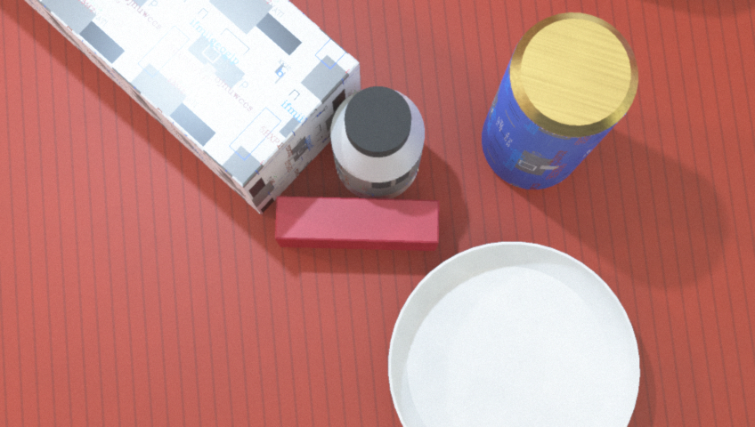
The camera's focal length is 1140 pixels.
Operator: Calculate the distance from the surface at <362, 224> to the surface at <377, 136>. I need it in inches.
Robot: 2.6
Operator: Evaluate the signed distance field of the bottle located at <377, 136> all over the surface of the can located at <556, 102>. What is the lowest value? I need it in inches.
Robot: 1.3
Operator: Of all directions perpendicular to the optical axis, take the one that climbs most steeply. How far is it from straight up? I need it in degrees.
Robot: 81
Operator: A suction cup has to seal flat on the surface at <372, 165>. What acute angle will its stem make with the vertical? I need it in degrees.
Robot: 63
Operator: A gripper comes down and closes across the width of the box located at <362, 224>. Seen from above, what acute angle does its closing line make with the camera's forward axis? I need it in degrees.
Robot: 1
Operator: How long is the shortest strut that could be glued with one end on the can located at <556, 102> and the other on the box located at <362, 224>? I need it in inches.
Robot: 1.4
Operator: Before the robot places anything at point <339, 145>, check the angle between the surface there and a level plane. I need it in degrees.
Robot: 63
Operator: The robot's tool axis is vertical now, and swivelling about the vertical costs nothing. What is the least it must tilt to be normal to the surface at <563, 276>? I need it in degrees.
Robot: 51
